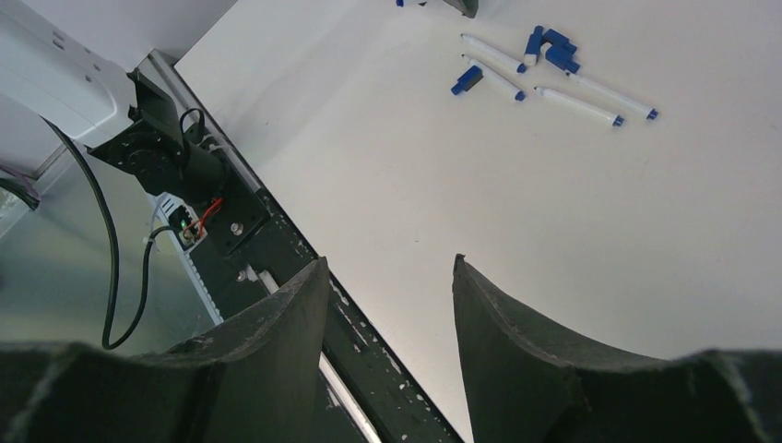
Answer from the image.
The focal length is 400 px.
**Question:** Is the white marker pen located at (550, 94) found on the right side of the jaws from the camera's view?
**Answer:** yes

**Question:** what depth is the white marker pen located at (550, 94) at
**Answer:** ~37.1 cm

